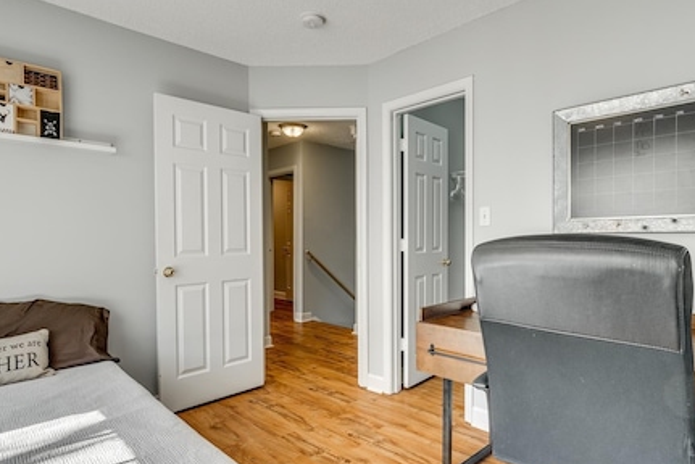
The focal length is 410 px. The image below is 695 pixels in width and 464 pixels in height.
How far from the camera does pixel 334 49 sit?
2832 millimetres

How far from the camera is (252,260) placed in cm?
303

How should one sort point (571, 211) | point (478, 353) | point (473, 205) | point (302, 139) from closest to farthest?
point (478, 353), point (571, 211), point (473, 205), point (302, 139)

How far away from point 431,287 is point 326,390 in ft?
3.75

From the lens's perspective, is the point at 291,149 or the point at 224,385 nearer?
the point at 224,385

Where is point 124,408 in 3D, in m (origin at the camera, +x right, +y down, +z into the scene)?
(-0.81, 0.65, 1.51)

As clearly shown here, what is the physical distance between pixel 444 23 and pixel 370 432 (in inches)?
98.5

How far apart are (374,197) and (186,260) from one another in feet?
4.55

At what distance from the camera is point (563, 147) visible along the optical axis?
6.74ft

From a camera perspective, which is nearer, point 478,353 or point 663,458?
point 663,458

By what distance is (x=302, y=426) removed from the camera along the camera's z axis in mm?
2467

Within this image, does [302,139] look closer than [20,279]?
No

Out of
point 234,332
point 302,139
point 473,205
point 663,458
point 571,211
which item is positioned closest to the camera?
point 663,458

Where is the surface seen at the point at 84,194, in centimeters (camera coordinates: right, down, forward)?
(-152, -22, 240)

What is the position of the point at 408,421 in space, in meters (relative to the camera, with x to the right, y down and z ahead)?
(0.38, 1.18, 2.54)

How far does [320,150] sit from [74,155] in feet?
11.3

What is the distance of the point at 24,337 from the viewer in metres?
1.90

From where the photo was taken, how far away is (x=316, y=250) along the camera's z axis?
17.9 feet

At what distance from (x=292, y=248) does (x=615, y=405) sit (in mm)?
5073

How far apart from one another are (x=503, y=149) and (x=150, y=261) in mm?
2282

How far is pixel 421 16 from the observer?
2.43m

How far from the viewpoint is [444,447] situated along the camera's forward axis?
6.17 ft

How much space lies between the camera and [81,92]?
7.88 ft
